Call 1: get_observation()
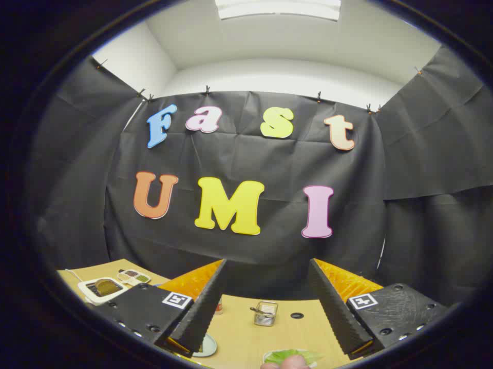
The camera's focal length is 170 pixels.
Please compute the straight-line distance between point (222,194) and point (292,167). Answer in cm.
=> About 41 cm.
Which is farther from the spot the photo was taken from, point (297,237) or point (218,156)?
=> Point (218,156).
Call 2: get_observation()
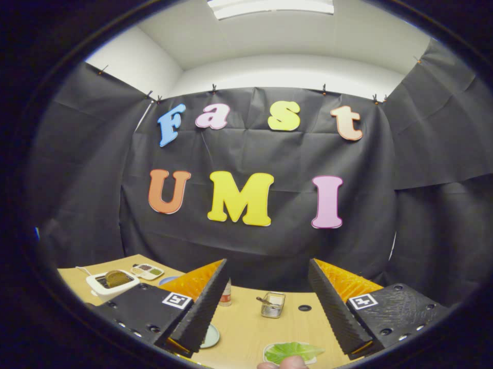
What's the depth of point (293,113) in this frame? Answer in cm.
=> Estimated at 91 cm.
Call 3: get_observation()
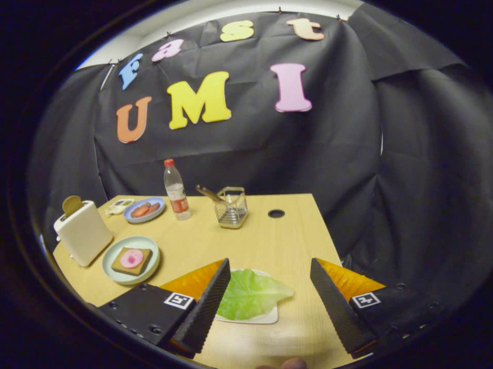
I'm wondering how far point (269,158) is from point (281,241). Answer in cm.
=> Best guess: 50 cm.
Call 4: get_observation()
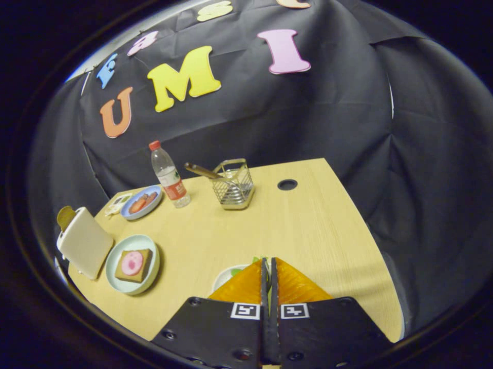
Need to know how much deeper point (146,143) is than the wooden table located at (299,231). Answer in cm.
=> Roughly 47 cm.
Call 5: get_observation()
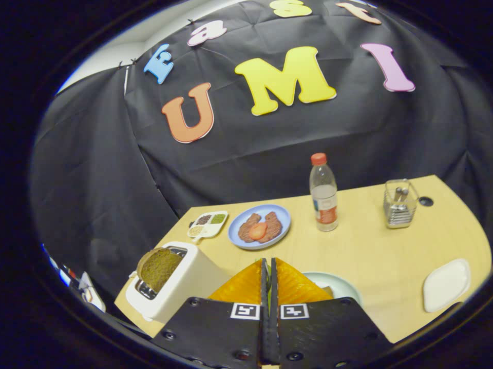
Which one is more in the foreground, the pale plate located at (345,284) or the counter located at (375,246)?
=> The pale plate, by the look of it.
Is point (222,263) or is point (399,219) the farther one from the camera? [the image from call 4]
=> point (399,219)
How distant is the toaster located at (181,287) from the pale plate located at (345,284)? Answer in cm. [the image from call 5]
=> 30 cm
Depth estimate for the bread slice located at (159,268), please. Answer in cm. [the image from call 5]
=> About 24 cm from the camera.
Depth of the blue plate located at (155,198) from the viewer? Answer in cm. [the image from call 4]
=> Roughly 59 cm.
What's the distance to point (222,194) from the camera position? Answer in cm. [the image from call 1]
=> Roughly 89 cm from the viewpoint.
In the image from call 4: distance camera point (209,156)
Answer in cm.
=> Roughly 77 cm from the viewpoint.
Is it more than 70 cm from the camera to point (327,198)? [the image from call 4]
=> Nope.
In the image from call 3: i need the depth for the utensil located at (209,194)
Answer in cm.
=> About 43 cm.
